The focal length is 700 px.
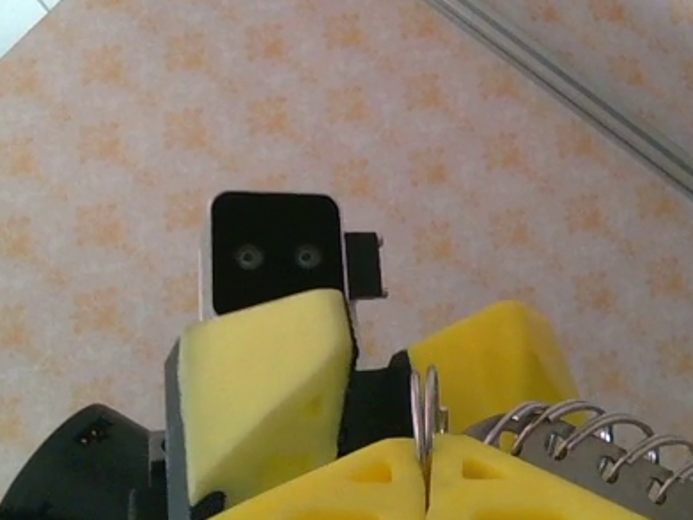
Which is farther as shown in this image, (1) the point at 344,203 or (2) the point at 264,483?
(1) the point at 344,203

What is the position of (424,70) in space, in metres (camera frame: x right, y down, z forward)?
(0.097, -0.235, 0.839)

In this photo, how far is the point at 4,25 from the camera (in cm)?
249.6

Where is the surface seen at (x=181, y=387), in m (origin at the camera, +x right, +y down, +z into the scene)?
(-0.031, 0.024, 0.138)

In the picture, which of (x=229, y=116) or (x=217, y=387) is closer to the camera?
(x=217, y=387)

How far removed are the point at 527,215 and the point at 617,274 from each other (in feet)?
0.42

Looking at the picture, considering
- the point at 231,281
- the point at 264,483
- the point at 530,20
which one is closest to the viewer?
the point at 264,483

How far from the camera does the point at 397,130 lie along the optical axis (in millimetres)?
828

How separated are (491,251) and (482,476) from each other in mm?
743

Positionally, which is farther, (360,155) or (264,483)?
(360,155)

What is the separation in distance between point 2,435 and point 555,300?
2.010 feet

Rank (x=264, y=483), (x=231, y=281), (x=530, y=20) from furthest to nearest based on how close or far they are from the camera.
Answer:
(x=530, y=20) > (x=231, y=281) > (x=264, y=483)

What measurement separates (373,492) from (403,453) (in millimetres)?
10

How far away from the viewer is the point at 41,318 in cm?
79.3

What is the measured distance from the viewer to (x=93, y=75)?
83.4cm

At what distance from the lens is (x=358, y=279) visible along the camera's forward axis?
0.759 feet

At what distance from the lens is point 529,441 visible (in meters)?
0.14

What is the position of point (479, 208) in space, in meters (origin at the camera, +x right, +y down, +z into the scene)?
(0.159, -0.061, 0.815)

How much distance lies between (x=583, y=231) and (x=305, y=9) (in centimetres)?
43.7

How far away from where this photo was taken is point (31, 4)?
100.14 inches

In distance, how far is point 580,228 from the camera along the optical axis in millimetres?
811

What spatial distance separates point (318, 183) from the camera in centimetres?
81.8

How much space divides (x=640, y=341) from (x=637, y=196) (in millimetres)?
177
